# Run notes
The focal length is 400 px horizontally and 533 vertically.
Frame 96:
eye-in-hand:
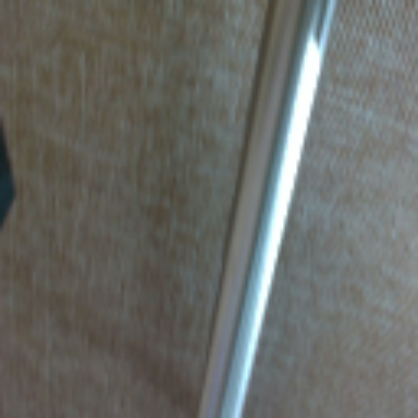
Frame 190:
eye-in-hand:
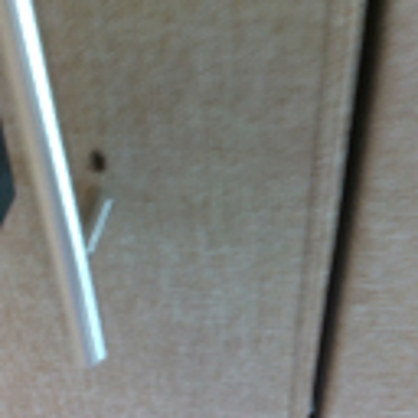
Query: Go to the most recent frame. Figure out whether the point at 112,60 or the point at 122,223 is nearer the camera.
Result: point at 112,60
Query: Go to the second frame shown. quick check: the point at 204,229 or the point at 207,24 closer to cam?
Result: point at 207,24
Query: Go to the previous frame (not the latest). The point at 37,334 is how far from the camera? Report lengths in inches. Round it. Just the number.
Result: 6
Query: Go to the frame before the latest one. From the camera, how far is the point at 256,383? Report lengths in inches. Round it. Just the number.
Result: 6
